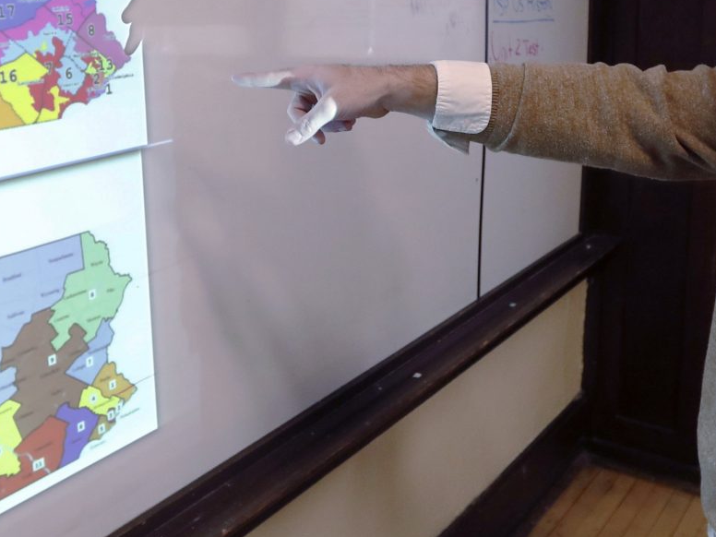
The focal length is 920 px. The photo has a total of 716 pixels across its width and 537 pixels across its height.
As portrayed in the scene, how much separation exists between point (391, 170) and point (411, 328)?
12.7 inches

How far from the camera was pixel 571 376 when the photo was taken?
8.78 feet

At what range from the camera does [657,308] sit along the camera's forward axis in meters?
2.64

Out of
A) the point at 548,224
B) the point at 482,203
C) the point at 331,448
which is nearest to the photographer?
the point at 331,448

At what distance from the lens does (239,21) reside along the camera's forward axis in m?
1.21

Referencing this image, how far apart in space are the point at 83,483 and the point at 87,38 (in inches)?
21.0

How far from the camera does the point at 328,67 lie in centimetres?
105

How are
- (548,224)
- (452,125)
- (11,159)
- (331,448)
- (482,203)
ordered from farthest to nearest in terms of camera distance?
(548,224), (482,203), (331,448), (452,125), (11,159)

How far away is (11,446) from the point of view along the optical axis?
1.02m

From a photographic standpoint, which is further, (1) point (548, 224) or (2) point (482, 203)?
(1) point (548, 224)

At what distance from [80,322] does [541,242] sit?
58.3 inches

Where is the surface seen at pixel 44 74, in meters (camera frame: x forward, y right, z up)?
(0.96, -0.34, 0.21)

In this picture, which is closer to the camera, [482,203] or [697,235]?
[482,203]

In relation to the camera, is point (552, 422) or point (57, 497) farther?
point (552, 422)

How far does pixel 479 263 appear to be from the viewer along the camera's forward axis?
78.9 inches

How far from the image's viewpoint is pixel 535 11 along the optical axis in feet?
6.73

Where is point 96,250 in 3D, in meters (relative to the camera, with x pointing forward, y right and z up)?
(1.07, -0.31, 0.02)

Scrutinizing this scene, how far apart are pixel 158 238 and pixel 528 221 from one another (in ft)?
4.13

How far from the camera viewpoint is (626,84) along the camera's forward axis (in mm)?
1182

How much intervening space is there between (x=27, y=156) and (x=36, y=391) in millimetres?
270

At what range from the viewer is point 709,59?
234 cm

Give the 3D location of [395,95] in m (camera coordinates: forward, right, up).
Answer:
(1.08, 0.04, 0.21)

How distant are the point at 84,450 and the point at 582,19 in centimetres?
175
